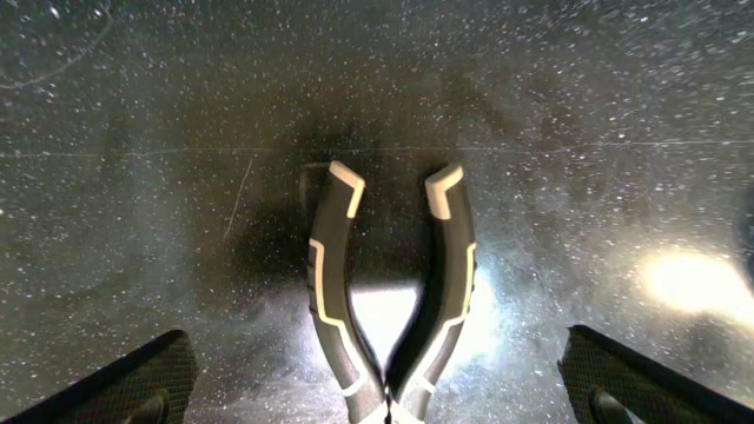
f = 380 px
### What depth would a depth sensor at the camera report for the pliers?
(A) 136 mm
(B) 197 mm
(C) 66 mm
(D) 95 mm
A

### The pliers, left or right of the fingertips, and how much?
Right 4 mm.

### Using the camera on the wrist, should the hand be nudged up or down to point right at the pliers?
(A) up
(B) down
B

